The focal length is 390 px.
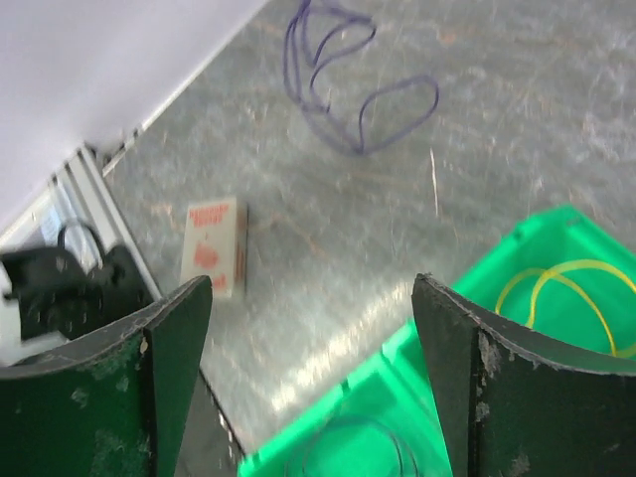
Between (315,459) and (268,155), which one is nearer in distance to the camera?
(315,459)

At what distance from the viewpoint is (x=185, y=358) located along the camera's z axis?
4.73 inches

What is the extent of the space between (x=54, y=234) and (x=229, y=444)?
42.3 centimetres

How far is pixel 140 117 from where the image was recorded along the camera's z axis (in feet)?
2.067

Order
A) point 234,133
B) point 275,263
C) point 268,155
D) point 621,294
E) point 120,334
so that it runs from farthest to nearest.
point 234,133
point 268,155
point 275,263
point 621,294
point 120,334

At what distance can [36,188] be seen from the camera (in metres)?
0.620

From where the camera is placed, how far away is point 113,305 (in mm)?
416

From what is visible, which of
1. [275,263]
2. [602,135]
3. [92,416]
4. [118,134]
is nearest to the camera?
[92,416]

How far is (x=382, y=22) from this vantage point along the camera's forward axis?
457 mm

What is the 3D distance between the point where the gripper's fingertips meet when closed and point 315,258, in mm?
254

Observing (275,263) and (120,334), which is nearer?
(120,334)

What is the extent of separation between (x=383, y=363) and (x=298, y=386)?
0.131m

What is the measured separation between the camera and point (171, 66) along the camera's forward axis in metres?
0.607

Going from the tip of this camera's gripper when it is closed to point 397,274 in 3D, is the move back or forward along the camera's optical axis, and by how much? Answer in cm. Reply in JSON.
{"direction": "forward", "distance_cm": 21.7}

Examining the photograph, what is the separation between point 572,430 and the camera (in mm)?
60

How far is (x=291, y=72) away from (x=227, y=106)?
0.098m

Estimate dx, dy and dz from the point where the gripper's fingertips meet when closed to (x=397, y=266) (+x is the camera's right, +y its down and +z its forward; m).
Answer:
(0.079, 0.008, 0.219)

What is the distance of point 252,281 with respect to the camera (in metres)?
0.424

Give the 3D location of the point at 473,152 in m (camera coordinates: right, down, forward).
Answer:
(0.151, -0.083, 0.371)

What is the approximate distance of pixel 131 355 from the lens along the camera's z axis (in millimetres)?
85

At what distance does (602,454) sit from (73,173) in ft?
2.320

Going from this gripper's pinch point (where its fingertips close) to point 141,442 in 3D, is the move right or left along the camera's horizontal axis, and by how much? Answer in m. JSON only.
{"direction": "left", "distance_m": 0.039}

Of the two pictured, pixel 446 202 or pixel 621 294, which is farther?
pixel 446 202

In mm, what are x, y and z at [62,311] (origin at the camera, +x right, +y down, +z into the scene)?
(-231, 66, 350)

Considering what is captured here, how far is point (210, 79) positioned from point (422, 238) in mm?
383

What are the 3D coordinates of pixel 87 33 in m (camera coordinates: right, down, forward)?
(-0.306, -0.275, 0.514)

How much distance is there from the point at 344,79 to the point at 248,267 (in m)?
0.246
